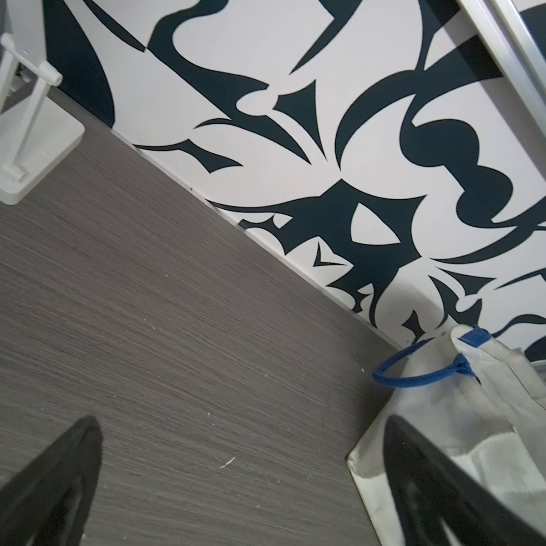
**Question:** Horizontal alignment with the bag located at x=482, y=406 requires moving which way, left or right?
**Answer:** right

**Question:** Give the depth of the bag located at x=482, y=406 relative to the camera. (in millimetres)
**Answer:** about 371 mm

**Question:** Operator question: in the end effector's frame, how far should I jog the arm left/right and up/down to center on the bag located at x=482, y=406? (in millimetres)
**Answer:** 302 mm right, then 225 mm down

